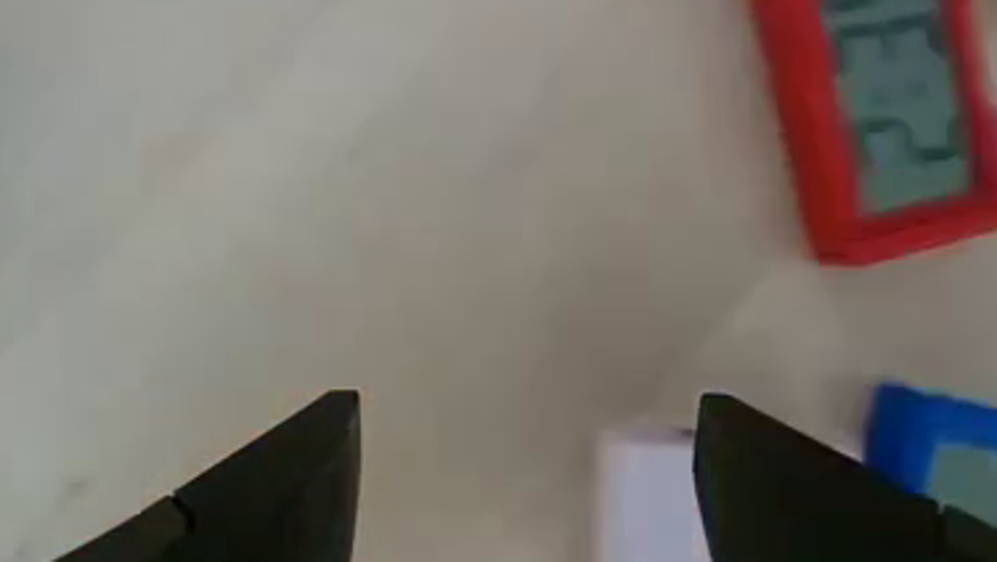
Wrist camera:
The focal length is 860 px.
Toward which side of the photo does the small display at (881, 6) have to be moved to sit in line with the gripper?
left

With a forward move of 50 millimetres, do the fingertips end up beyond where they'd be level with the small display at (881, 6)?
no

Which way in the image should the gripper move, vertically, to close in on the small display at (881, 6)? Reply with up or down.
up

